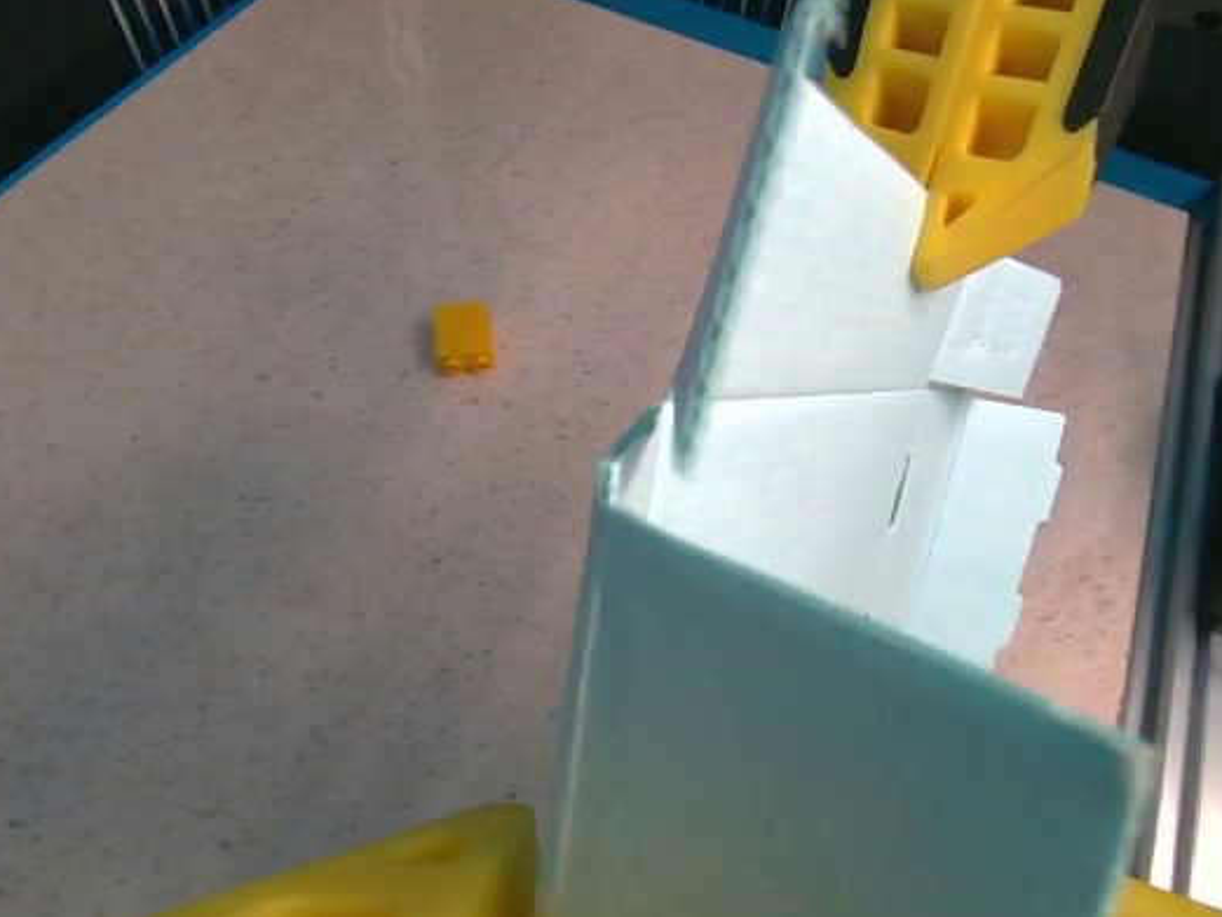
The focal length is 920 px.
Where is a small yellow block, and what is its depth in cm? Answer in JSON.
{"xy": [463, 324], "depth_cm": 51.5}
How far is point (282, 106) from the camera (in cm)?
61.7
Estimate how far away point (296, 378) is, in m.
0.502
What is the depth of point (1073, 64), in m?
0.151
